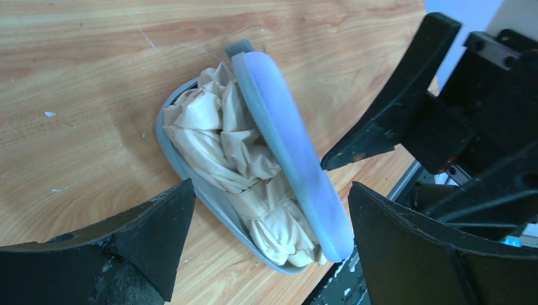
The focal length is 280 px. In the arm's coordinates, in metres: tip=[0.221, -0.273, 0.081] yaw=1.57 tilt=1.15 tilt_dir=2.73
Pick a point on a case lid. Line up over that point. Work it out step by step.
Case lid: at (268, 98)
Spot straight below the gripper: (243, 186)
Error right in the picture ≈ -0.008 m (measured parallel to the ground, though from here the point appears right of the landing spot)
Error up in the picture ≈ 0.047 m
Picture right, in the arm's axes = (cos(yaw), sin(yaw)) = (cos(1.57), sin(1.57)) = (0.001, 1.000)
Picture up, in the arm's axes = (-sin(yaw), cos(yaw)) = (-1.000, 0.001)
Move = error right × picture right + error up × picture up = -0.008 × (0.001, 1.000) + 0.047 × (-1.000, 0.001) = (-0.047, -0.008) m
Goal = tip + move = (0.221, -0.273) + (-0.047, -0.008) = (0.174, -0.281) m
Length of the move = √((-0.047)² + (-0.008)²) = 0.048 m
Lined up before moving (within 0.02 m)? 0.048 ≥ 0.02, so no
